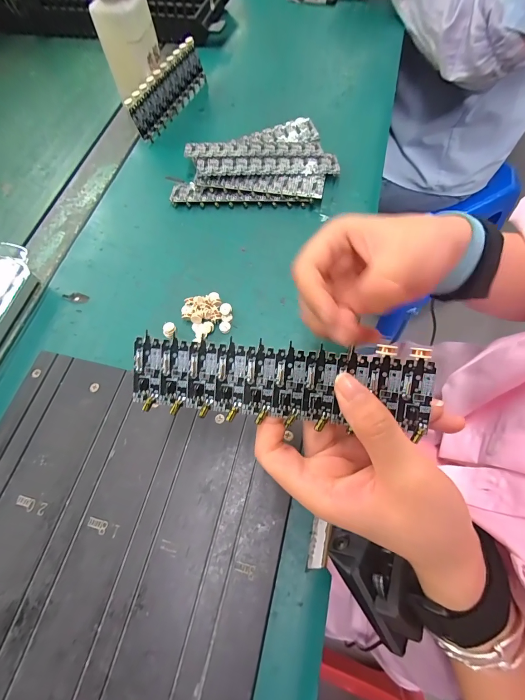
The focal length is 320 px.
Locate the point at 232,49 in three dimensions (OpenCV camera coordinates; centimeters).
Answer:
(-4.6, -46.3, 49.3)

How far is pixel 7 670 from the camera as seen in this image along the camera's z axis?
185mm

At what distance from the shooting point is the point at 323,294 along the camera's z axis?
0.177 meters

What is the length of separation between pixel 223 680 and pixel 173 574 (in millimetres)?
61

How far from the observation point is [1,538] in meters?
0.212

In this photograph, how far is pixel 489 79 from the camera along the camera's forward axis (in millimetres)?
458

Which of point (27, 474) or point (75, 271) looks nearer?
point (27, 474)

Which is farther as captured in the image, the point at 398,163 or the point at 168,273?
the point at 398,163

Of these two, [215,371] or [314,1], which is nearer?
[215,371]

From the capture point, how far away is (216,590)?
0.199 metres

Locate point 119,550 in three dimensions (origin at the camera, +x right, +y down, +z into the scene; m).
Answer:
(-0.093, 0.131, 0.209)

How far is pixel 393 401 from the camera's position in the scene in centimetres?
16.1

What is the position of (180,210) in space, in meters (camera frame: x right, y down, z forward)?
(-0.091, -0.154, 0.354)

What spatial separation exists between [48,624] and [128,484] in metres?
0.086

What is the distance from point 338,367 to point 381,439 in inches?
1.56

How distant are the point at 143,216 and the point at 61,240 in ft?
0.291

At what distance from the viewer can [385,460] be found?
0.475 feet

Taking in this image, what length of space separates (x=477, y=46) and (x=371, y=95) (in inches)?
5.28

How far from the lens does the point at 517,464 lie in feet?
0.661

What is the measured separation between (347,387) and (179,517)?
0.148 meters

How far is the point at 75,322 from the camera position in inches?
11.83

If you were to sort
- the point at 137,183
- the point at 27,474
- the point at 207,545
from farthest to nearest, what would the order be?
the point at 137,183 → the point at 27,474 → the point at 207,545

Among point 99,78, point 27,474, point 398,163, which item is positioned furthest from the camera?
point 398,163
